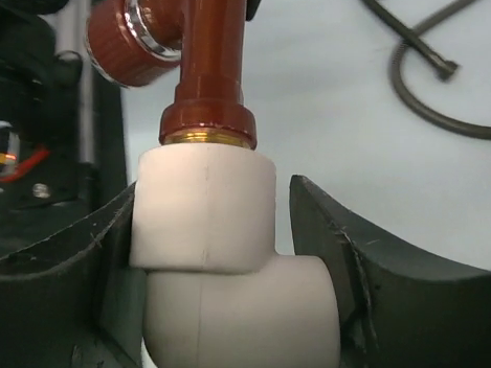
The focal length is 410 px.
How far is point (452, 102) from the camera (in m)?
0.439
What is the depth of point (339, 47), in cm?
50.1
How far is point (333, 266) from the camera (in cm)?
9.4
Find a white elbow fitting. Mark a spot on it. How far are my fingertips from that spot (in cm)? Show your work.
Where the fingertips would meet: at (225, 184), depth ≈ 14.9 cm
White elbow fitting: at (241, 315), depth ≈ 9.1 cm
Ahead = object depth - fingertip depth = 9.1 - 14.9 = -5.8 cm
Right of the fingertips ≈ 0.4 cm
Down from the fingertips ≈ 2.3 cm
Total distance = sqrt(ahead^2 + right^2 + down^2) = sqrt((-5.8)^2 + 0.4^2 + 2.3^2) = 6.3 cm
